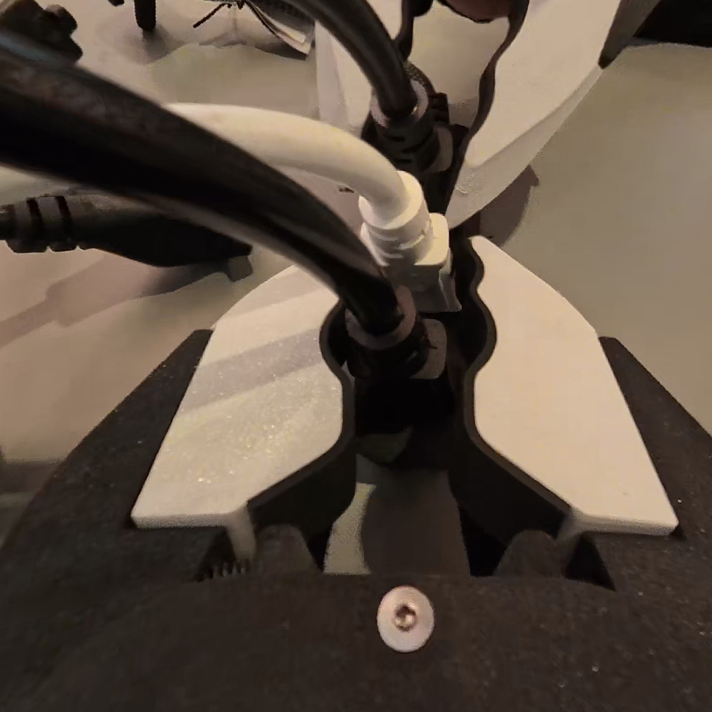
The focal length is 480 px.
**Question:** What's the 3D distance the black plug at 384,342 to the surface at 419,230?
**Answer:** approximately 1.0 inches

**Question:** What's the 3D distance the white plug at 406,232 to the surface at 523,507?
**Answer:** approximately 2.3 inches

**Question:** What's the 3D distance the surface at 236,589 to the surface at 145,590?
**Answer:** approximately 0.5 inches

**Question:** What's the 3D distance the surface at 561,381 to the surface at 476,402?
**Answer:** approximately 0.6 inches

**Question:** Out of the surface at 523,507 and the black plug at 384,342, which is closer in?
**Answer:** the surface at 523,507

